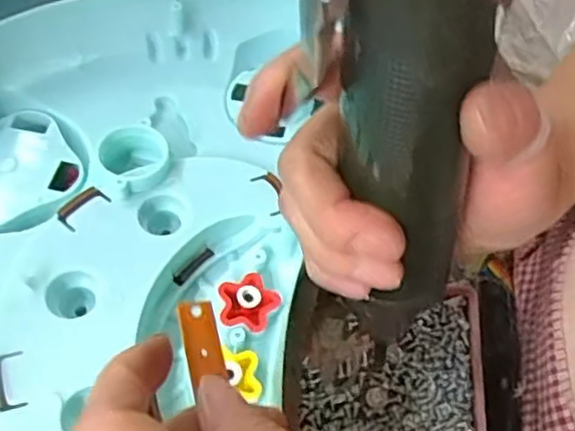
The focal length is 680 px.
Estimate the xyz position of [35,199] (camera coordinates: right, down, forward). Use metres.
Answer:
(-0.110, -0.007, 0.301)

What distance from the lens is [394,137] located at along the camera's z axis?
0.595ft

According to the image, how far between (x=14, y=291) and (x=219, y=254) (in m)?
0.09

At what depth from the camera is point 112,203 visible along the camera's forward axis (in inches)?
11.74

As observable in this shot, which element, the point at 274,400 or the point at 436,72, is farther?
the point at 274,400

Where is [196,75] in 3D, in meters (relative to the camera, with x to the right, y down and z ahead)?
(-0.047, -0.072, 0.347)

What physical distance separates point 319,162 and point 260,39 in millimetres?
165

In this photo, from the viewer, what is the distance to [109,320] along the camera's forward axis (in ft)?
0.90

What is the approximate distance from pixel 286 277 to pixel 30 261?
0.352 feet

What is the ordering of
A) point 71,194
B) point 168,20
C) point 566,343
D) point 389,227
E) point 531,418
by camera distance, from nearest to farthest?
point 389,227, point 566,343, point 531,418, point 71,194, point 168,20

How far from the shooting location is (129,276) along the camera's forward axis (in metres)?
0.28

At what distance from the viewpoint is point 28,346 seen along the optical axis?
0.859 ft

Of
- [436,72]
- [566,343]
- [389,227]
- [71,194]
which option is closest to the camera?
[436,72]

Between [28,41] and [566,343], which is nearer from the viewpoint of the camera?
[566,343]

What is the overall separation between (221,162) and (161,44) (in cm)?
7.6

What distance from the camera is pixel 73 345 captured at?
0.27 meters

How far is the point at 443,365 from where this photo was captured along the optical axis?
12.18 inches

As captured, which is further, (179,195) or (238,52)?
(238,52)

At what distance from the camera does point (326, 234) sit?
205mm

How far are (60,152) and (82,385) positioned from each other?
0.374 ft

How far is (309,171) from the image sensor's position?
0.20 m

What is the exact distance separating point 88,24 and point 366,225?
7.86 inches

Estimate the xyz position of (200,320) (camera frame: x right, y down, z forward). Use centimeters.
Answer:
(-2.7, 3.3, 21.4)
